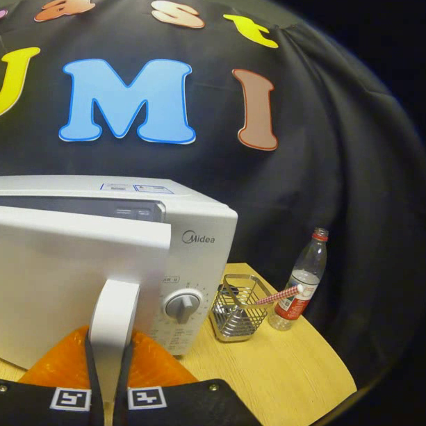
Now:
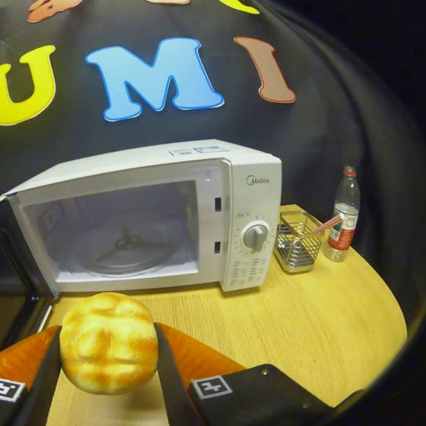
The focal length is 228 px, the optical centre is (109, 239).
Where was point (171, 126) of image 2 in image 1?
[129, 158]
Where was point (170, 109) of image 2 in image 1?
[132, 138]
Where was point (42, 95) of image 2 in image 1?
[5, 98]
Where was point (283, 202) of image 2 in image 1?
[231, 261]
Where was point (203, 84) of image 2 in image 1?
[178, 115]
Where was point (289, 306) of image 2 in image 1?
hidden
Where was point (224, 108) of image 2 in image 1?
[193, 146]
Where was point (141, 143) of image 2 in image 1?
[88, 169]
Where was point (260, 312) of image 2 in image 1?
hidden
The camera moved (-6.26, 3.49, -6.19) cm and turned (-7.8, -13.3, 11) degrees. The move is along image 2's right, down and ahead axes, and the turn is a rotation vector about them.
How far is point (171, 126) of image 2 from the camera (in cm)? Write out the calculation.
In image 1: (129, 158)
Lens distortion: too large to triangulate
Depth by eye ≈ 54.3 cm
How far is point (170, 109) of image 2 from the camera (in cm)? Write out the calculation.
In image 1: (132, 138)
Lens distortion: too large to triangulate
Depth by eye ≈ 51.4 cm
